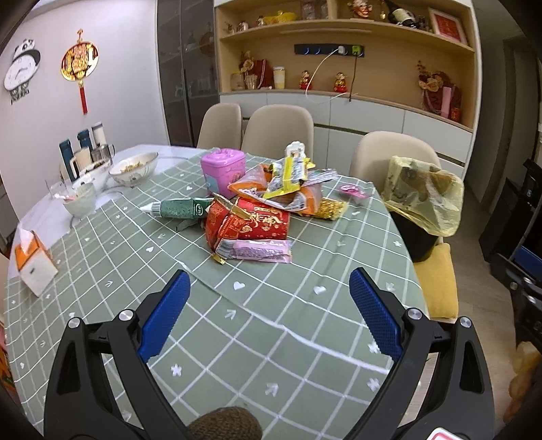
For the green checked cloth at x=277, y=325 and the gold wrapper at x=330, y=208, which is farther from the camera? gold wrapper
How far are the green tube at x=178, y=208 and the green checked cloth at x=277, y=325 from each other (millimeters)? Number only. 256
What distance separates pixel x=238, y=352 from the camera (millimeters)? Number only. 195
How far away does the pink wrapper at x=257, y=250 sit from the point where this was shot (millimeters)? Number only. 302
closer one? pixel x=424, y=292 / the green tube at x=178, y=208 green tube at x=178, y=208
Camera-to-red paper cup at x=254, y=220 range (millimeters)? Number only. 308
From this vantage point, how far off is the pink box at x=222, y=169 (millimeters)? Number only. 392
